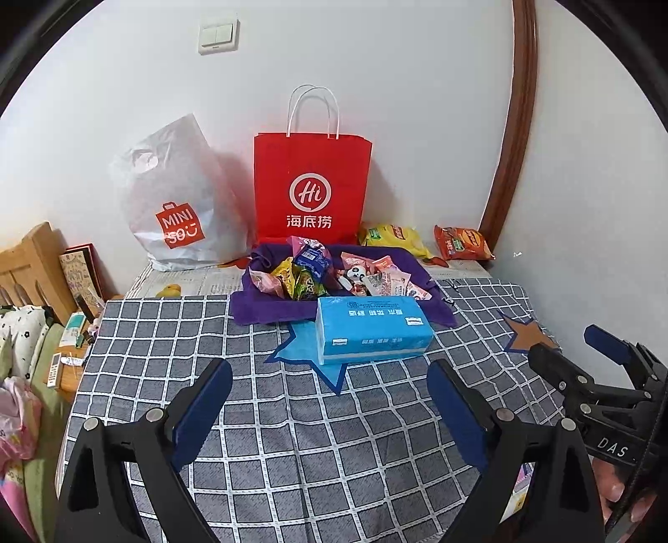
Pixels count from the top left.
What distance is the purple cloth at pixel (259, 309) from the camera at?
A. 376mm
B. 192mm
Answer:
A.
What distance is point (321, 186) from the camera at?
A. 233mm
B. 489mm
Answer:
B.
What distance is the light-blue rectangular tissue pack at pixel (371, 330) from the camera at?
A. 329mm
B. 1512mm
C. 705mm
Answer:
A.
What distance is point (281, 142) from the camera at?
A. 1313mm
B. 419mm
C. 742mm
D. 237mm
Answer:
B.
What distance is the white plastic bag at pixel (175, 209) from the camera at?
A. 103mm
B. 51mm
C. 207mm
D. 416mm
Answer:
D.
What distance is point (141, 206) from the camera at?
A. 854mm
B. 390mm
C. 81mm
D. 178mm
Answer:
B.
